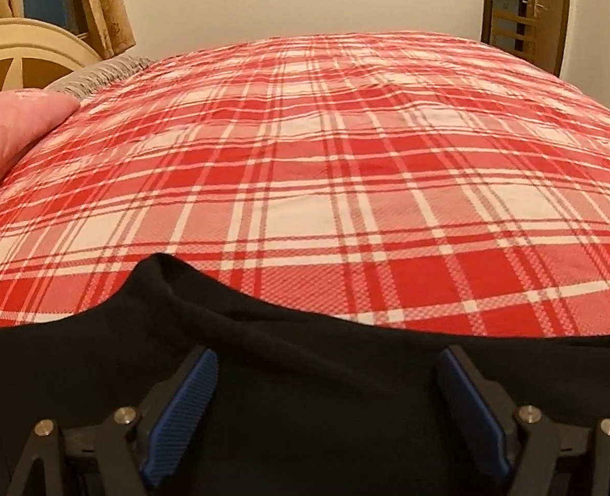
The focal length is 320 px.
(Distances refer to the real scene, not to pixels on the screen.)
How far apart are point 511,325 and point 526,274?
3.9 centimetres

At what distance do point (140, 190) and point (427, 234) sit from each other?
237 mm

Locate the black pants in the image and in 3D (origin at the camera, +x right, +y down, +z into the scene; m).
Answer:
[325,342], at (0.008, 0.038, 0.122)

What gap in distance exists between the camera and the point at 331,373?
0.359ft

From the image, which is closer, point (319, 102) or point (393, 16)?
point (319, 102)

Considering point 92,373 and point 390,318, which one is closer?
point 92,373

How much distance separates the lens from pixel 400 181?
0.750 feet

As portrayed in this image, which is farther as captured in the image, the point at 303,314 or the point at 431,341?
the point at 303,314

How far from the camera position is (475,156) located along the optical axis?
24.8 centimetres

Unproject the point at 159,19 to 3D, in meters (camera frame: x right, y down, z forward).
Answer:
(-0.836, -1.285, 1.290)

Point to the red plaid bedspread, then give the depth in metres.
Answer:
(336, 161), 0.263 metres

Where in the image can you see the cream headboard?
(0, 47)

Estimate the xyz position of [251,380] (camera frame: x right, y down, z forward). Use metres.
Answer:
(-0.021, 0.049, 0.110)

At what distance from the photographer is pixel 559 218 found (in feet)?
0.581

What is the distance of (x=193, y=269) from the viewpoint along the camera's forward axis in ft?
0.501

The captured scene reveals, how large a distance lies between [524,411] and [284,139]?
0.301 meters

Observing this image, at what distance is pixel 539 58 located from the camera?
61.79 inches

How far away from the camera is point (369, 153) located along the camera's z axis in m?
0.268

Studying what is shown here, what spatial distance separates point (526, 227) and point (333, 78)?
421 mm

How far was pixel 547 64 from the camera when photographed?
5.562 ft
